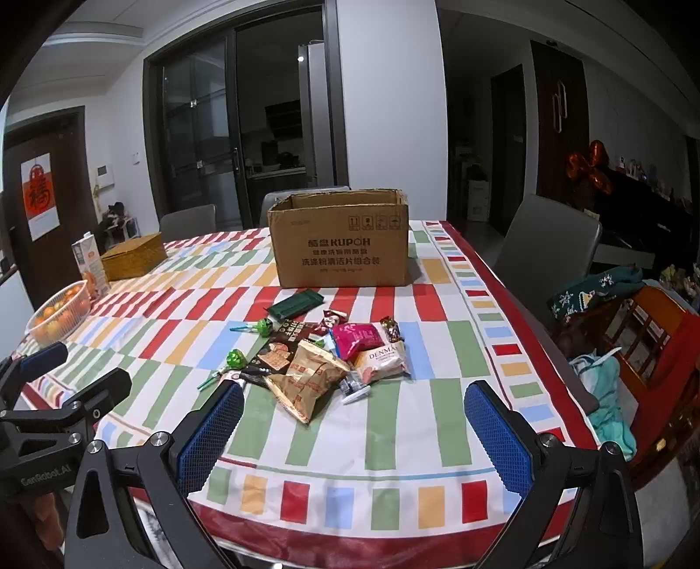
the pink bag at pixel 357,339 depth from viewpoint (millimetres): 311
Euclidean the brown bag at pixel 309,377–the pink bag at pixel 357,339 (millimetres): 78
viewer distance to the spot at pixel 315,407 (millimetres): 266
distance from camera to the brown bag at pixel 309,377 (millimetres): 257
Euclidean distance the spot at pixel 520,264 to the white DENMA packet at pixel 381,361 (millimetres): 739
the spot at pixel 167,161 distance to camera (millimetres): 1535
